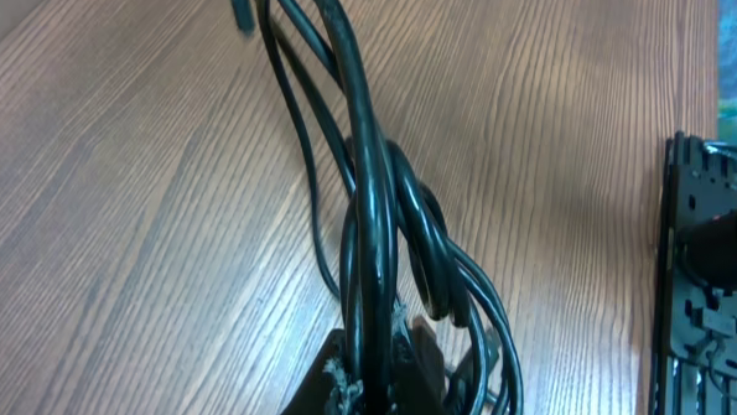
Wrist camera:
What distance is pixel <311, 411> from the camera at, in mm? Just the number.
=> 59
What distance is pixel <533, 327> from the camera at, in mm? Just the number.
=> 358
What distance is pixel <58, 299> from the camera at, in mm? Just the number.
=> 346
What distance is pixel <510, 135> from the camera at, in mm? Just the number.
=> 440
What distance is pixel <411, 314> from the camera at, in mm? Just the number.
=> 359
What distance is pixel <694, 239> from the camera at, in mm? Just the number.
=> 349
